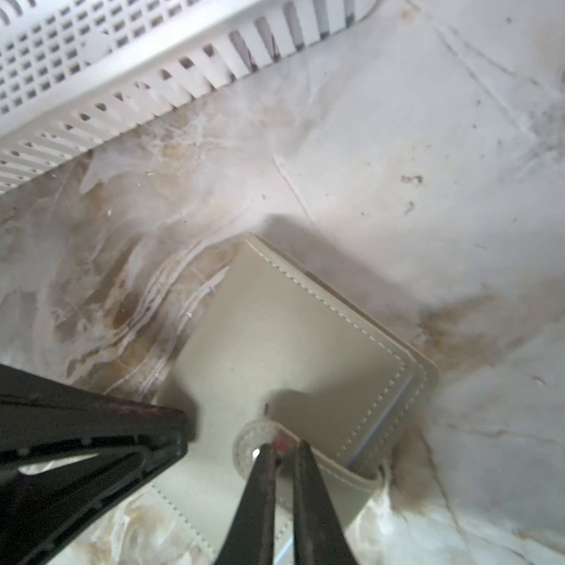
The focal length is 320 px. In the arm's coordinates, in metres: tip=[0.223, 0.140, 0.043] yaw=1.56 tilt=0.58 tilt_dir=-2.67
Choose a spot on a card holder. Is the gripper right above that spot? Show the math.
Card holder: pixel (294, 342)
Going straight down, the gripper lands at: (298, 442)
Gap right in the image ~ -0.001 m
Gap up in the image ~ 0.032 m
Image right, in the arm's axes = (cos(yaw), sin(yaw)) = (cos(1.56), sin(1.56)) = (0.011, 1.000)
Image up, in the arm's axes = (-sin(yaw), cos(yaw)) = (-1.000, 0.011)
Move = gap right * image right + gap up * image up = -0.001 * (0.011, 1.000) + 0.032 * (-1.000, 0.011) = (-0.032, -0.001) m
Goal = tip + move = (0.223, 0.140) + (-0.032, -0.001) = (0.191, 0.139) m
Distance to move = sqrt((-0.032)**2 + (-0.001)**2) = 0.032 m
Lined up (within 0.02 m)? 0.032 >= 0.02, so no
